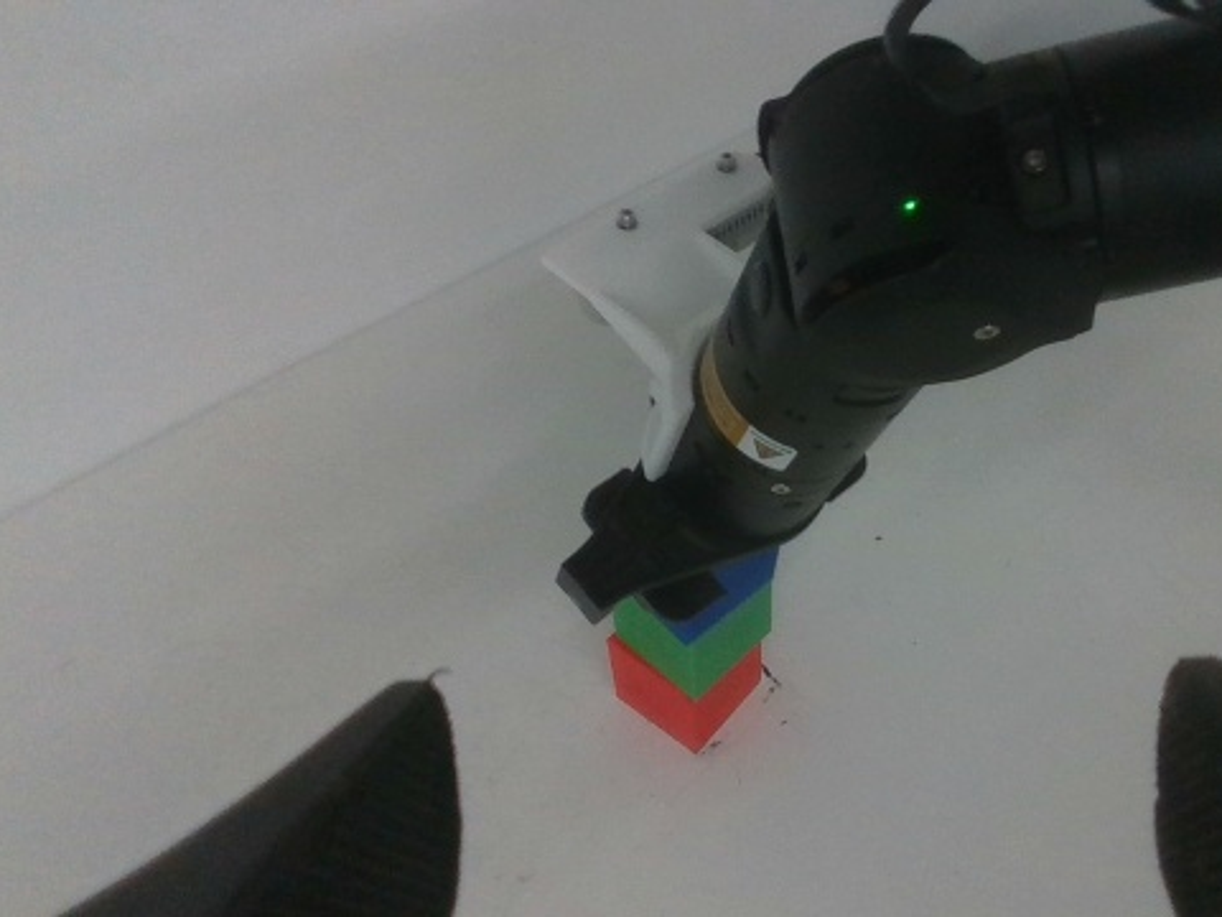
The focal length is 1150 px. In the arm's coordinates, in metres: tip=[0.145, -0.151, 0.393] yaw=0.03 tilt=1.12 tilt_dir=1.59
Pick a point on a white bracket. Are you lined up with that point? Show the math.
White bracket: at (632, 281)
Where the gripper would land, going straight down: below the picture
Error right in the picture ≈ -0.043 m
Error up in the picture ≈ 0.221 m
Picture right, in the arm's axes = (cos(yaw), sin(yaw)) = (cos(0.03), sin(0.03)) = (1.000, 0.030)
Picture up, in the arm's axes = (-sin(yaw), cos(yaw)) = (-0.030, 1.000)
Move = error right × picture right + error up × picture up = -0.043 × (1.000, 0.030) + 0.221 × (-0.030, 1.000) = (-0.050, 0.220) m
Target = tip + move = (0.145, -0.151) + (-0.050, 0.220) = (0.095, 0.069) m
Distance to move = √((-0.050)² + 0.220²) = 0.226 m
Lined up (within 0.02 m)? 0.226 ≥ 0.02, so no
